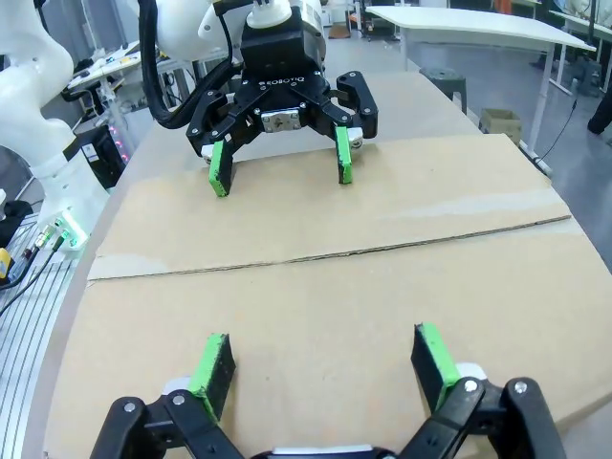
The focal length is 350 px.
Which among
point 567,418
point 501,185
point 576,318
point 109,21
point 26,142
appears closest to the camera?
point 567,418

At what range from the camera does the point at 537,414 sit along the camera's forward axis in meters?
0.071

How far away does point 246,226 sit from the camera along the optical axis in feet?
0.715

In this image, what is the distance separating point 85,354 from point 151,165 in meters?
0.434

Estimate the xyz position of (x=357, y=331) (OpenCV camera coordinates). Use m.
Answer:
(0.022, 0.042, 0.148)

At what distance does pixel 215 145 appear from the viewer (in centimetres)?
25.1

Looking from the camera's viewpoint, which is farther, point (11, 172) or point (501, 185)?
point (11, 172)

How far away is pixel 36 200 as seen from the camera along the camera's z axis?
7.103 feet

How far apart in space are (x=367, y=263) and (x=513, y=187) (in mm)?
122

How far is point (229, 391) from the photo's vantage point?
13.4 cm

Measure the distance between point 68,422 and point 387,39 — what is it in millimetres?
4790

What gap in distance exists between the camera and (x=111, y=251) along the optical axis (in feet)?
0.666

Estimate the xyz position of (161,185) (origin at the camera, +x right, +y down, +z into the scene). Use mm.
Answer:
(-123, -44, 272)

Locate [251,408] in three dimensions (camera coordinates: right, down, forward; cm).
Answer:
(-2.2, 7.0, 12.8)

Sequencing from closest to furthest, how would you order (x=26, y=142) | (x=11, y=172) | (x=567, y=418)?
(x=567, y=418), (x=26, y=142), (x=11, y=172)

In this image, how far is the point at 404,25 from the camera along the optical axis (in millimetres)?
1142

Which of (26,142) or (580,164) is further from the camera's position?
(580,164)

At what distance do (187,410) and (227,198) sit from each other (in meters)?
0.175

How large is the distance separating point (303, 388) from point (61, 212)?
2.120 feet

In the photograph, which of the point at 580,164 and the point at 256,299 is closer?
the point at 256,299

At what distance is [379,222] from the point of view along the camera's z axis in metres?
0.210

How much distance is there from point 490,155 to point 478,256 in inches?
4.88

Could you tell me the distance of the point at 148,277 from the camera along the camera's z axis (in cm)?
18.5
